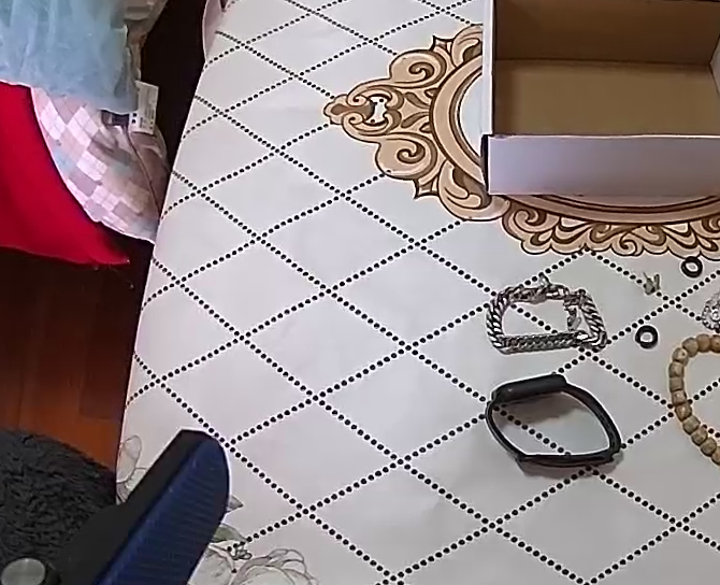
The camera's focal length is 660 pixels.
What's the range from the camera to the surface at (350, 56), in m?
0.483 m.
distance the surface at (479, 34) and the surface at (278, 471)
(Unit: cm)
34.4 cm.
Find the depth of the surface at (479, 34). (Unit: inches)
18.5 in.
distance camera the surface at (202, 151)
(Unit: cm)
47.5 cm.
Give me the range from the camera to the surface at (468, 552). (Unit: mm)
345 mm.
